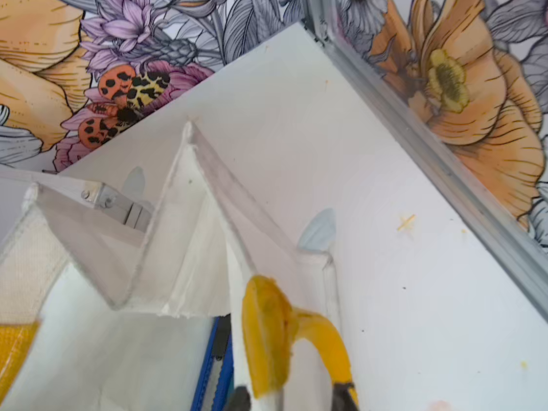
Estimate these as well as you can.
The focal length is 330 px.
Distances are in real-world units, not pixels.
Pixel (491, 226) and pixel (398, 68) are 21.4 cm apart.
In the depth comparison of pixel (398, 68) and pixel (519, 74), the closer one is pixel (519, 74).
In camera coordinates, pixel (491, 226) has a depth of 35.4 cm.
